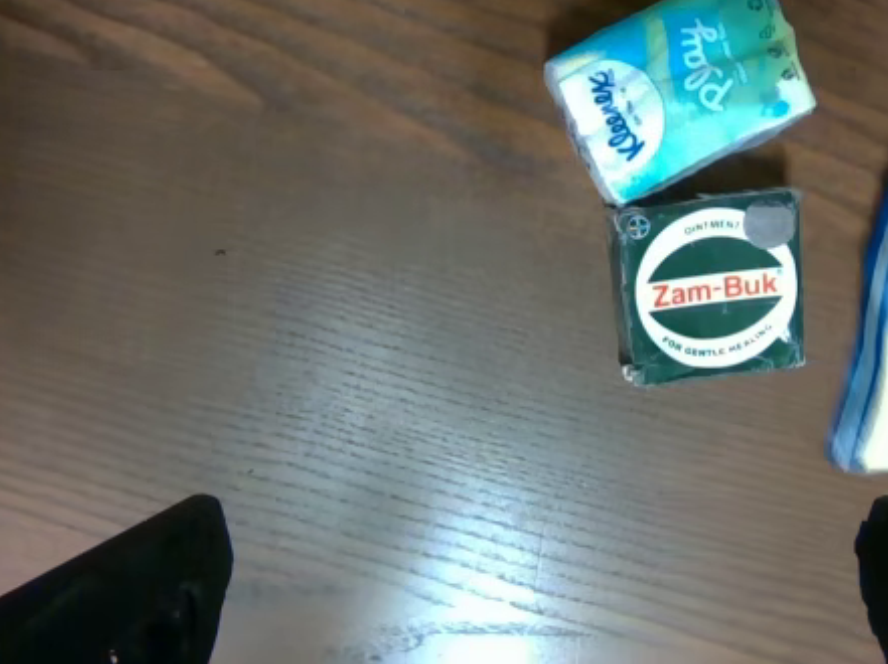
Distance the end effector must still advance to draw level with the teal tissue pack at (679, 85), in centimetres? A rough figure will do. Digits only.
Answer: 14
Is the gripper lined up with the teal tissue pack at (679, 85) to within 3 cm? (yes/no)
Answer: no
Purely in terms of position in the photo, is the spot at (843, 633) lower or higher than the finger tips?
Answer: lower
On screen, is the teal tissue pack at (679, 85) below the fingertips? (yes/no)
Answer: no
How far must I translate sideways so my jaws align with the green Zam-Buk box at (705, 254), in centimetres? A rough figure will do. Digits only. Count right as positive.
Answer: 6
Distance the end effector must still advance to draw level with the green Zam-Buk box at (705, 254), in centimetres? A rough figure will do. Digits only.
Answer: 14
